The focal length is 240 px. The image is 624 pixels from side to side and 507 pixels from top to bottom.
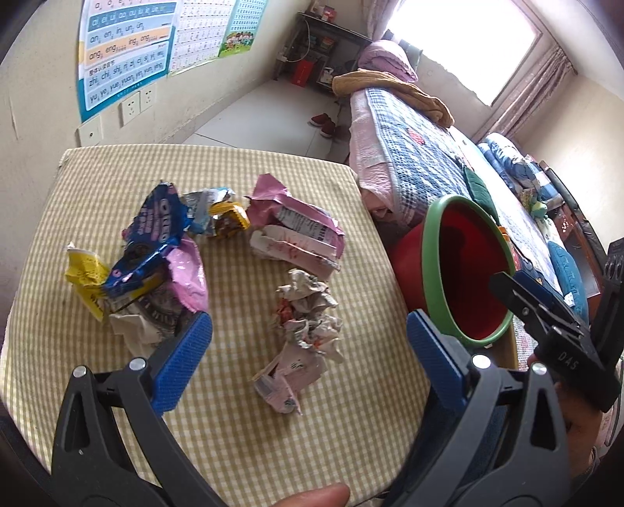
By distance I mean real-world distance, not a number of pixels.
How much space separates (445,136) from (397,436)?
4.467 feet

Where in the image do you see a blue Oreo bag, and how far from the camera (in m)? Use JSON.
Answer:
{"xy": [156, 230], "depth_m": 0.190}

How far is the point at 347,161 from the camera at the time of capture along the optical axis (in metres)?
0.839

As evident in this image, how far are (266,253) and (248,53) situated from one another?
58.54 inches

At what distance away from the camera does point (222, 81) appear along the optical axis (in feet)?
3.407

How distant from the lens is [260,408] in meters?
0.189

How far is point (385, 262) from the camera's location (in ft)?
1.180

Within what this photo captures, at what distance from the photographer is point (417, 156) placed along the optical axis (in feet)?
1.907

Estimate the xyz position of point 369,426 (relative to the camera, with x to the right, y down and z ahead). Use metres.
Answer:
(0.068, 0.207, 0.209)

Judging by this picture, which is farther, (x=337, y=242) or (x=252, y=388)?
(x=337, y=242)

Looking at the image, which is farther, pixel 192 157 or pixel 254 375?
pixel 192 157

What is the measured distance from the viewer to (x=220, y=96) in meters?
1.123

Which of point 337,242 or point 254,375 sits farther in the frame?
point 337,242

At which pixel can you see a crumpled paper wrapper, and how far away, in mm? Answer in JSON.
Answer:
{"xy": [308, 312], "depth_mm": 230}

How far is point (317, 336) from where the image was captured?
0.209m

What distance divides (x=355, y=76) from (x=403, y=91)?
0.294 metres

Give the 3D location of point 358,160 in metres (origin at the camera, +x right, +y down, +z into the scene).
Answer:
(0.122, -0.212, 0.568)

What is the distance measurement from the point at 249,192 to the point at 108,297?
0.238 meters

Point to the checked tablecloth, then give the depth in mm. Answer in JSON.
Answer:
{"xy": [242, 421], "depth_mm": 175}

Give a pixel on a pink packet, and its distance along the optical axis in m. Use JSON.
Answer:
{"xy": [296, 222], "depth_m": 0.276}

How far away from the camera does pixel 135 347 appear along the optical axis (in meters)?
0.158
